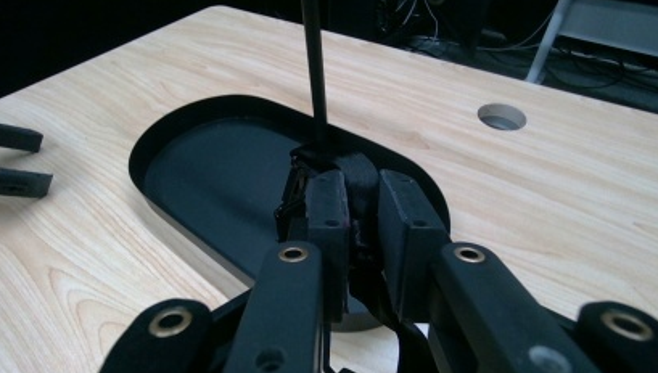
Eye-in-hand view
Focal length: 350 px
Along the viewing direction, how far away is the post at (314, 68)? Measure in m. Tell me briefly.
It's 0.269 m away.
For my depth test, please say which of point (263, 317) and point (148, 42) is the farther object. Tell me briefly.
Point (148, 42) lies farther out.
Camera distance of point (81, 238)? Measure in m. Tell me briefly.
Maybe 0.289 m.
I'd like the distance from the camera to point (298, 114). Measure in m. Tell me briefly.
0.341 m.
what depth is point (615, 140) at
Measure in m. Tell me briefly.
Close to 0.334 m.
